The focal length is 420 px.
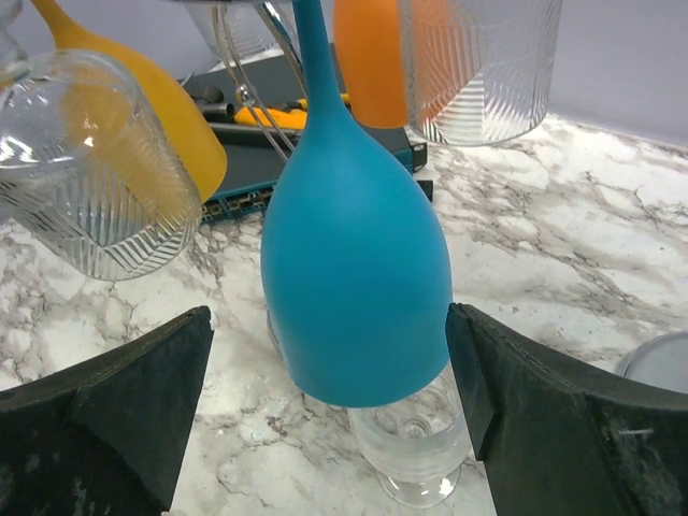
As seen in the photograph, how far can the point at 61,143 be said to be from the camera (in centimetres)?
13.6

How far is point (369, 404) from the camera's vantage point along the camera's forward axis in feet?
0.589

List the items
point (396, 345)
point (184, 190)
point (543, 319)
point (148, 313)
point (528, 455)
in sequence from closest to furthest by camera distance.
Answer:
point (528, 455), point (396, 345), point (184, 190), point (543, 319), point (148, 313)

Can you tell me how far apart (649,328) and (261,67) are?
0.600 meters

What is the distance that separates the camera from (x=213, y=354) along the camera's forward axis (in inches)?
16.40

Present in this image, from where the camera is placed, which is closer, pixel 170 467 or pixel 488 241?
pixel 170 467

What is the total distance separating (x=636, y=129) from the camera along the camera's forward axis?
507mm

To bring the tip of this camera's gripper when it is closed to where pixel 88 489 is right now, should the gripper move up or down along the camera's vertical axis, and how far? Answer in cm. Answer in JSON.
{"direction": "down", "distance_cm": 2.4}

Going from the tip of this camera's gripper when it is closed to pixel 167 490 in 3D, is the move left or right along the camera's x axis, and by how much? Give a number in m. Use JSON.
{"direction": "left", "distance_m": 0.043}

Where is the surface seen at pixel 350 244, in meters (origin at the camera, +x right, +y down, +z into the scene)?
(0.001, -0.006, 0.144)

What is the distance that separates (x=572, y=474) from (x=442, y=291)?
105 millimetres

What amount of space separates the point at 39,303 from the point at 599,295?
60.8cm

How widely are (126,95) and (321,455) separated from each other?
0.980 ft

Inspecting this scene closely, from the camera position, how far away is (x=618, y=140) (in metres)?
0.504

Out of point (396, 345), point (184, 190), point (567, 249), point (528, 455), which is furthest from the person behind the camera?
point (567, 249)

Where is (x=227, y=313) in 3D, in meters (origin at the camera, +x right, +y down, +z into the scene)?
(-0.126, 0.055, 0.443)

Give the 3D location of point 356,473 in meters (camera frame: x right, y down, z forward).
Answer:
(0.007, 0.169, 0.333)

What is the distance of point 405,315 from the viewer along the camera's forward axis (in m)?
0.161

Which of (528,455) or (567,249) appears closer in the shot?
(528,455)

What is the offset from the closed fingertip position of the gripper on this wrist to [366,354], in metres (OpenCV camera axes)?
(0.013, 0.017, 0.016)

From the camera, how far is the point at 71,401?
75 millimetres

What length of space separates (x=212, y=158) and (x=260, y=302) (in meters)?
0.192

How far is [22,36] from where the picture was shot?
57.0 cm

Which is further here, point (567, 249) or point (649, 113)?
point (649, 113)

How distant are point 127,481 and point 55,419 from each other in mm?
32

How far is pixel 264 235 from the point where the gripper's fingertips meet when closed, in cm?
4.1

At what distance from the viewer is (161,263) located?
7.37 inches
